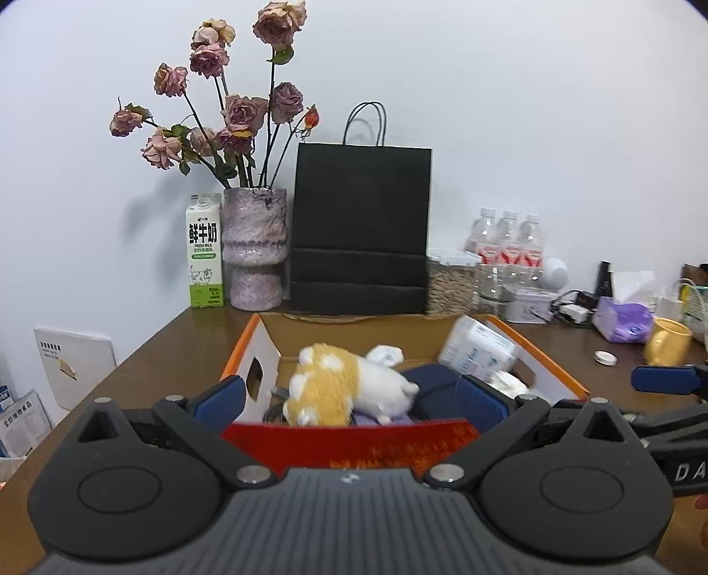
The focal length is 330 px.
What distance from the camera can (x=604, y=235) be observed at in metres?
0.712

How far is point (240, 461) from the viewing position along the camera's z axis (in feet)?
0.206

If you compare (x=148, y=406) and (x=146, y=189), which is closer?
(x=148, y=406)

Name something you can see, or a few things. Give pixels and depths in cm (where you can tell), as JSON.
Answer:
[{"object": "white plastic container", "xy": [478, 349], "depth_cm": 35.9}, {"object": "cardboard box", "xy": [248, 340], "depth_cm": 34.7}, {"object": "yellow mug", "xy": [666, 343]}, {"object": "orange-and-white plush toy", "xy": [336, 380], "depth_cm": 27.9}, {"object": "black paper bag", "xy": [360, 230], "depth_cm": 60.3}, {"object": "milk carton", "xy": [203, 252], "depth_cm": 61.8}]

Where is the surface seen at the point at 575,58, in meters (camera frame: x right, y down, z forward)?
(0.616, -0.656, 0.568)

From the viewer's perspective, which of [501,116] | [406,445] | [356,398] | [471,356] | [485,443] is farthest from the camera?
[501,116]

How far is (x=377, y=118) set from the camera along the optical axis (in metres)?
0.643

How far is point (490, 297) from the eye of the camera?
24.74 inches

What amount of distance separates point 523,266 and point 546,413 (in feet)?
2.279

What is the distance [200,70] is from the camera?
15.09 inches

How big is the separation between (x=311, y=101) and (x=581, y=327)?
779 mm

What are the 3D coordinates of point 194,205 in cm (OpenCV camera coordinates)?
(-32.0, -18.3, 60.0)

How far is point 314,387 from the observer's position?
10.18 inches

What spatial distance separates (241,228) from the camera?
58.2 cm

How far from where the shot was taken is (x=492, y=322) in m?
0.438

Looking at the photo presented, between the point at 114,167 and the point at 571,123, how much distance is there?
46.95 inches

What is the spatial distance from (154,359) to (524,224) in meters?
0.797

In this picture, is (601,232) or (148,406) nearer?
(148,406)
